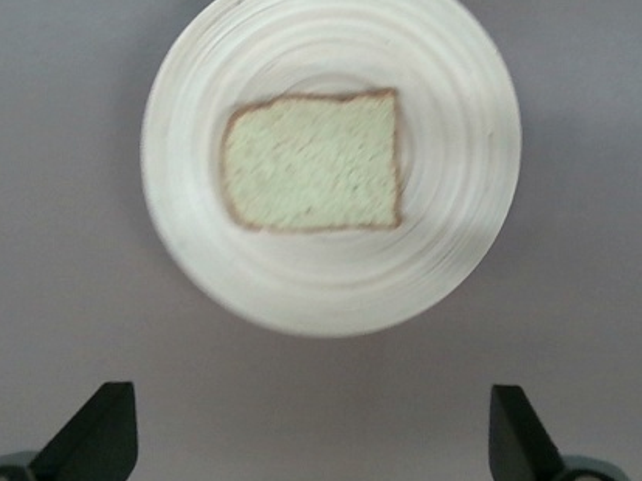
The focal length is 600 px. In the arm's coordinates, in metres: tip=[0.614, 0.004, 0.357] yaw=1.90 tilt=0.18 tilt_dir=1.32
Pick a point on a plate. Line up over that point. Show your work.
Plate: at (331, 24)
Going straight down, the gripper lands at: (277, 197)
Gap right in the image ≈ 0.046 m
Gap up in the image ≈ 0.135 m
Image right, in the arm's axes = (cos(yaw), sin(yaw)) = (cos(1.90), sin(1.90)) = (-0.323, 0.946)
Image up, in the arm's axes = (-sin(yaw), cos(yaw)) = (-0.946, -0.323)
Move = gap right · image right + gap up · image up = 0.046 · (-0.323, 0.946) + 0.135 · (-0.946, -0.323) = (-0.143, 0.000) m
New position = tip + move = (0.614, 0.004) + (-0.143, 0.000) = (0.471, 0.004) m
Distance to move = √((-0.143)² + 0.000²) = 0.143 m
Lined up before the move (within 0.02 m)? 0.143 ≥ 0.02, so no
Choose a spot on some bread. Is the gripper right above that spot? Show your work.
Bread: at (309, 162)
Going straight down, the gripper lands at: (277, 197)
Gap right in the image ≈ 0.026 m
Gap up in the image ≈ 0.028 m
Image right, in the arm's axes = (cos(yaw), sin(yaw)) = (cos(1.90), sin(1.90)) = (-0.323, 0.946)
Image up, in the arm's axes = (-sin(yaw), cos(yaw)) = (-0.946, -0.323)
Move = gap right · image right + gap up · image up = 0.026 · (-0.323, 0.946) + 0.028 · (-0.946, -0.323) = (-0.035, 0.016) m
New position = tip + move = (0.614, 0.004) + (-0.035, 0.016) = (0.579, 0.020) m
Distance to move = √((-0.035)² + 0.016²) = 0.038 m
Lined up (within 0.02 m)? 0.038 ≥ 0.02, so no
